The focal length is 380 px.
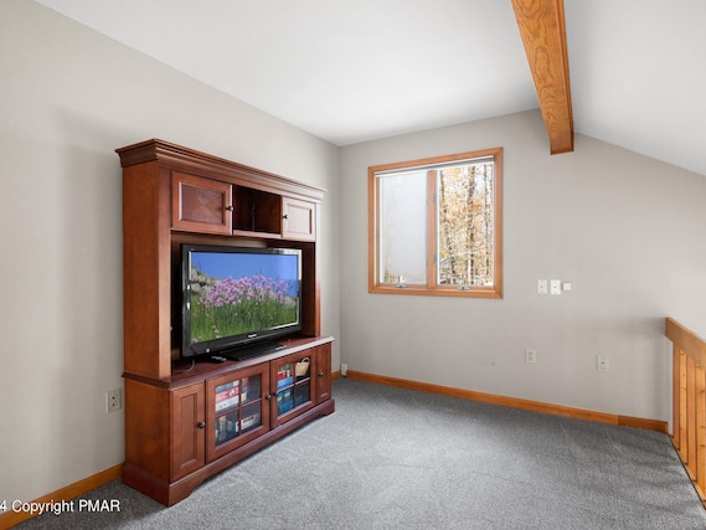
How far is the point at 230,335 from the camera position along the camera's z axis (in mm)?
2560

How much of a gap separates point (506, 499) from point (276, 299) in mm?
1952

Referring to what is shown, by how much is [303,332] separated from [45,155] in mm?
2064

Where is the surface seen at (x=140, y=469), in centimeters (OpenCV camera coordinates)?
(-118, 114, 212)

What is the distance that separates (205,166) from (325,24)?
1039 millimetres

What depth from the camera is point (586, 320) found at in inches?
118

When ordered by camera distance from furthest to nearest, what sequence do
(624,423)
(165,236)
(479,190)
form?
(479,190) > (624,423) > (165,236)

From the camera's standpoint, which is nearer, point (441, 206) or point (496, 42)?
point (496, 42)

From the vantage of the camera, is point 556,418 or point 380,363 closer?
point 556,418

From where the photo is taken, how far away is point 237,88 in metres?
2.84

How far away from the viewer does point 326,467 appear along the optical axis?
2316 mm

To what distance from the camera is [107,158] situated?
86.7 inches

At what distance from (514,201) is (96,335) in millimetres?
3202

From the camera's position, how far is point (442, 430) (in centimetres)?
281

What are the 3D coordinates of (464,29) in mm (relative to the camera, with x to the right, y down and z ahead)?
(615, -1297, 2072)

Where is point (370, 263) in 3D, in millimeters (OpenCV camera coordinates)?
(186, -15, 3988)

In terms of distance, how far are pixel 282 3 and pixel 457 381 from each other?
3169 mm

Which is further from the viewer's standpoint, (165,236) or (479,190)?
(479,190)

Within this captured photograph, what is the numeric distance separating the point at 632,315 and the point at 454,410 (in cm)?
155

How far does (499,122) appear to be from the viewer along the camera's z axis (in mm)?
3312

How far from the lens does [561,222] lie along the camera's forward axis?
10.1 feet

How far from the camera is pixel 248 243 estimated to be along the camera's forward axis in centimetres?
304

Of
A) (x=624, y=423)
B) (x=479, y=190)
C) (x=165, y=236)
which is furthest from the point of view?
(x=479, y=190)
